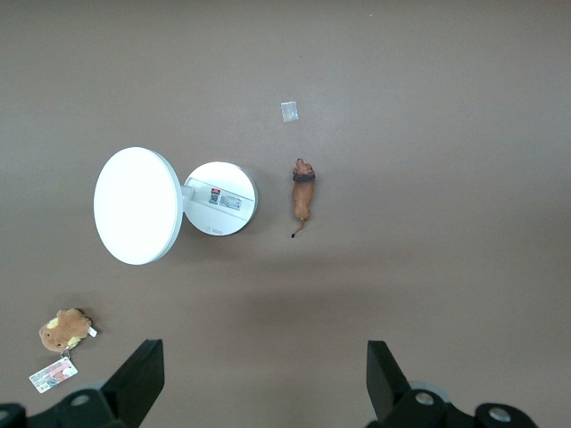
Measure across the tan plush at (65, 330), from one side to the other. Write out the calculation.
Actual span ≈ 5.9 cm
Edges: (53, 318), (77, 343)
Span in pixels = √((77 - 53)² + (343 - 318)²) = 35 px
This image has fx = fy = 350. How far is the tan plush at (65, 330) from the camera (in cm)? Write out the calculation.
Depth = focal length · actual span / span in pixels = 350 · 5.9 / 35 = 59.0 cm
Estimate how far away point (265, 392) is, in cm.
61.7
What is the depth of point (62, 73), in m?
0.57
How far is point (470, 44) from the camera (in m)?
0.54
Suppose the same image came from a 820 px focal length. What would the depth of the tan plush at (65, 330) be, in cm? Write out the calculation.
Depth = focal length · actual span / span in pixels = 820 · 5.9 / 35 = 138.2 cm
